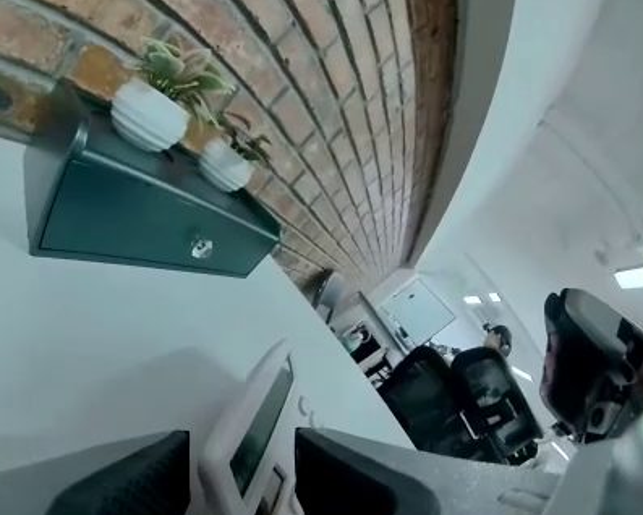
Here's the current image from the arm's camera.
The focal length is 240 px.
Say the depth of the surface at [191, 144]. (Unit: meters) Just the number.
0.298
Tell me how far it is between the surface at [446, 293] and the surface at [149, 204]. (Unit: meters) Just the number.
4.437
Looking at this photo, is the surface at [188, 248] farther from the camera than the surface at [161, 324]?
yes
From the camera, how far is the surface at [67, 417]? (Unit: meters) Just the number.
0.050
Okay, the surface at [242, 282] versus the surface at [446, 293]: which one's closer to the camera?
surface at [242, 282]
